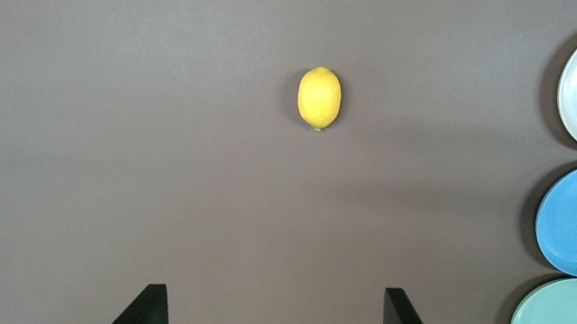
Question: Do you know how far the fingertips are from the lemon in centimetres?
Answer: 39.2 cm

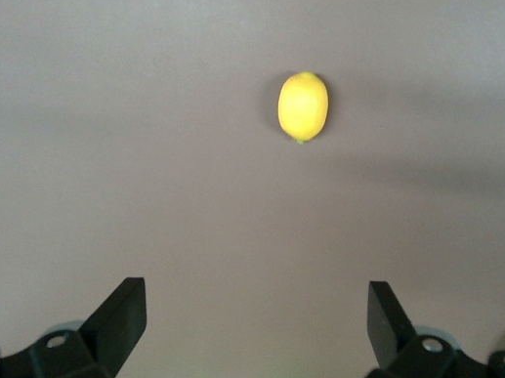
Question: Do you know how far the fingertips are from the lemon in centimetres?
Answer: 32.1 cm

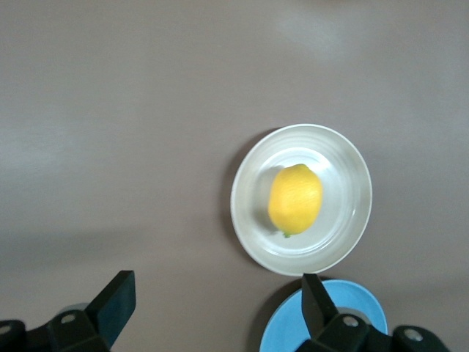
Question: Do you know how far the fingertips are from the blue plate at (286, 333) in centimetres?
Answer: 28.1 cm

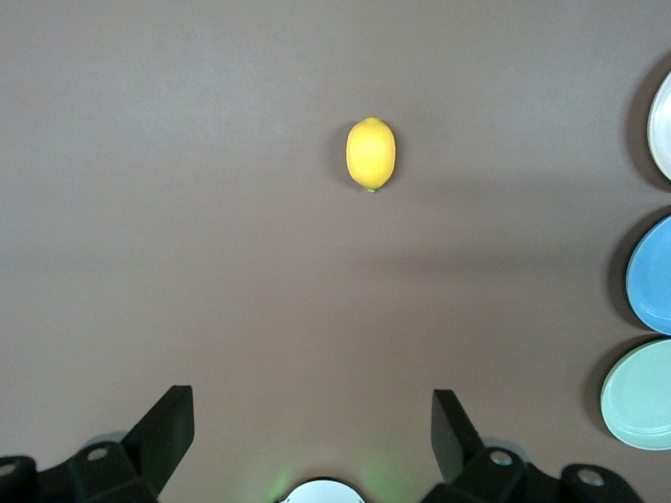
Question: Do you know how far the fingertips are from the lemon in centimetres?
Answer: 38.4 cm

